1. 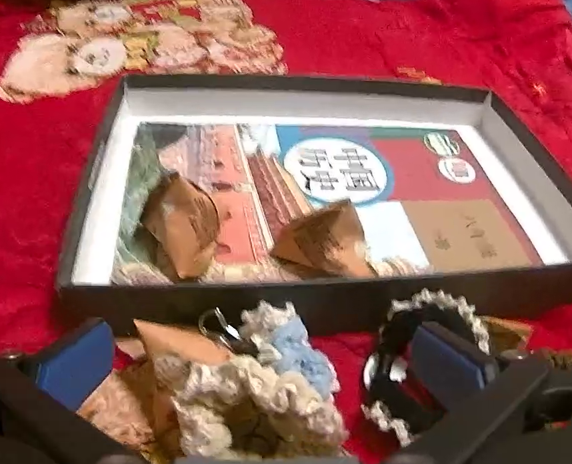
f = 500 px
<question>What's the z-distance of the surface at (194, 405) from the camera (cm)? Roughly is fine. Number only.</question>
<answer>17</answer>
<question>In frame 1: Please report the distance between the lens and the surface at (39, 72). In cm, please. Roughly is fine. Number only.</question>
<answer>42</answer>
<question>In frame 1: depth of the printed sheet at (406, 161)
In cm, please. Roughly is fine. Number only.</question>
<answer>36</answer>
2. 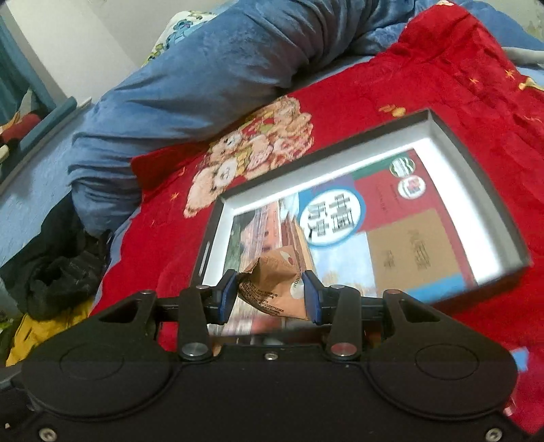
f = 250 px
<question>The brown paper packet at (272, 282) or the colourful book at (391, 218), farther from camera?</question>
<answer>colourful book</answer>
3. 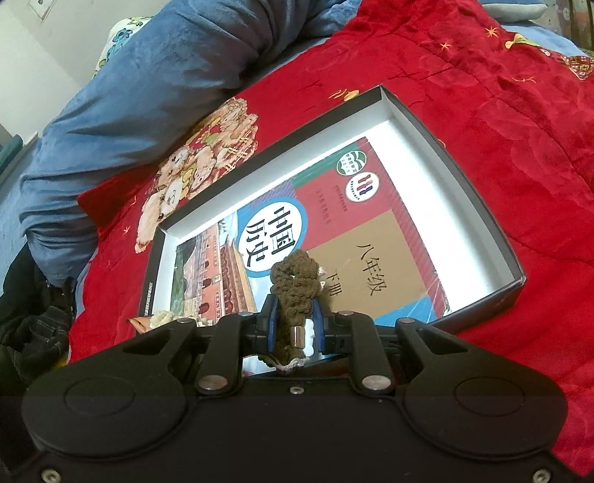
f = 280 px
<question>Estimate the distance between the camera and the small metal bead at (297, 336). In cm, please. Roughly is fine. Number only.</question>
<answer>12</answer>
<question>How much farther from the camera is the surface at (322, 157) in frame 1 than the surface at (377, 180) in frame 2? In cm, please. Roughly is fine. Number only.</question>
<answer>9</answer>
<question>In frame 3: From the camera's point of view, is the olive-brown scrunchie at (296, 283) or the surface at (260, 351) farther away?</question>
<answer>olive-brown scrunchie at (296, 283)</answer>
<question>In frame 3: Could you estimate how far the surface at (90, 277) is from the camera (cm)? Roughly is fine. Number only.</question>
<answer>50</answer>
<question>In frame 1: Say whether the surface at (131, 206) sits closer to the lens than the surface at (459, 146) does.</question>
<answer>yep</answer>
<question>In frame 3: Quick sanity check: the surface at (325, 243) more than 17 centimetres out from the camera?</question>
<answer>yep</answer>
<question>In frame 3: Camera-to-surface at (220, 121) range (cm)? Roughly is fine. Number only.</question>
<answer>51</answer>
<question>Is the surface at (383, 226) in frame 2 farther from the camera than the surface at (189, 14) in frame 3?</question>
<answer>nope</answer>
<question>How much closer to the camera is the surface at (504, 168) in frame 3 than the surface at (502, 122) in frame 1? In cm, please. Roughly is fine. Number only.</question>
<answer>23</answer>
